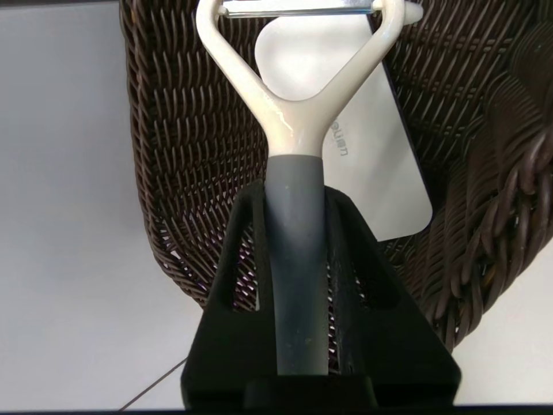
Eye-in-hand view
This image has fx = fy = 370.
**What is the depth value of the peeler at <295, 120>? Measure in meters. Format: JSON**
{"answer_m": 0.118}

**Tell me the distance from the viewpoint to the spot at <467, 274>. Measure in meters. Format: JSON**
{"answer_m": 0.118}

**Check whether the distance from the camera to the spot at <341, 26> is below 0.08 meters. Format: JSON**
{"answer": false}

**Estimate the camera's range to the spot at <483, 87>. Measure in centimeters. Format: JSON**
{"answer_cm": 17.4}

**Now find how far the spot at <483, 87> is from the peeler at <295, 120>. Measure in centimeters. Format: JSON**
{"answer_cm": 11.0}

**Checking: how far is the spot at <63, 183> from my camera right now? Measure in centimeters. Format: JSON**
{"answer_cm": 22.3}

